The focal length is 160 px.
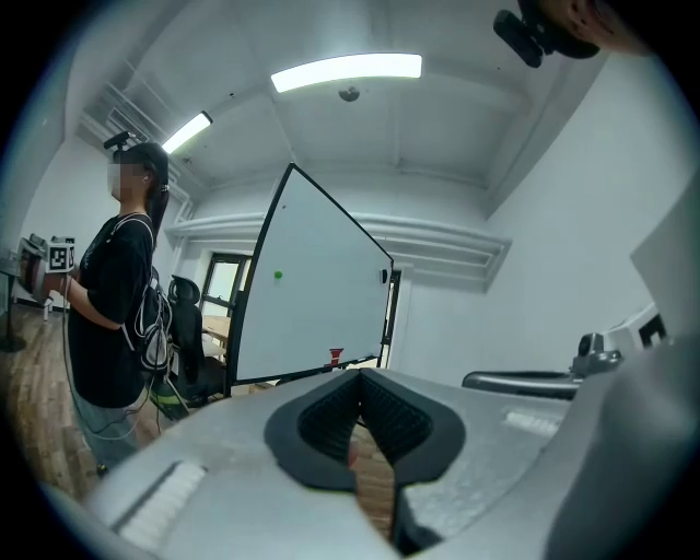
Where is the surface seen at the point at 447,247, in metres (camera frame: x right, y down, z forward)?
(1.060, -0.391, 1.732)

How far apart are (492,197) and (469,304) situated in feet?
4.918

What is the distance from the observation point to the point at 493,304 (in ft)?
5.226

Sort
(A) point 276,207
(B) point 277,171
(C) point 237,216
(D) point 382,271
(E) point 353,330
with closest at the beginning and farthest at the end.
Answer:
(A) point 276,207 < (E) point 353,330 < (D) point 382,271 < (C) point 237,216 < (B) point 277,171

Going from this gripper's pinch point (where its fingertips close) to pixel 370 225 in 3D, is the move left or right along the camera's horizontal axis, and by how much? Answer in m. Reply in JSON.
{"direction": "right", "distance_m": 0.151}

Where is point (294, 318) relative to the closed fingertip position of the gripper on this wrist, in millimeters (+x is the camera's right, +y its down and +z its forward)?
(-288, 118, 617)

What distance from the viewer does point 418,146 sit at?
1706 millimetres

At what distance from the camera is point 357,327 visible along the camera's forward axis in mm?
1162

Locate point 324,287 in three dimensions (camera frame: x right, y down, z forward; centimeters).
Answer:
(-16.9, 2.9, 88.8)

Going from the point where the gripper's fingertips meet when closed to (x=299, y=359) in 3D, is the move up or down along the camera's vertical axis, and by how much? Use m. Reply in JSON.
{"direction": "down", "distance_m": 0.323}

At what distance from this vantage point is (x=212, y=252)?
2746 millimetres

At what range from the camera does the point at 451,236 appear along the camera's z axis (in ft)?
5.232

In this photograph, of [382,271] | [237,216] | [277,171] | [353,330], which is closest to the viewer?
[353,330]

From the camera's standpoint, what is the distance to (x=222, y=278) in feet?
8.928

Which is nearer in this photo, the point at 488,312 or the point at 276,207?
the point at 276,207

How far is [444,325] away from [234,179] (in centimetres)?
438.3

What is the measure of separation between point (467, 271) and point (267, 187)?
334.3cm

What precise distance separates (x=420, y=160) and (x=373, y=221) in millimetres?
1286

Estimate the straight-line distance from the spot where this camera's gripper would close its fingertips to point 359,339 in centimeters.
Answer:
114.4

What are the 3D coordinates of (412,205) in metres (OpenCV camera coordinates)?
(0.757, -1.014, 2.000)

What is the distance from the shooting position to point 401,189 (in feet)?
6.785

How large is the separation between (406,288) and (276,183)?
8.669 feet

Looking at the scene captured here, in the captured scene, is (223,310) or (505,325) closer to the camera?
(505,325)

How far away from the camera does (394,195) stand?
2.065 m

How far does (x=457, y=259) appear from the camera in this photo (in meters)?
1.931

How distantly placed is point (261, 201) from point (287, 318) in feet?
8.268
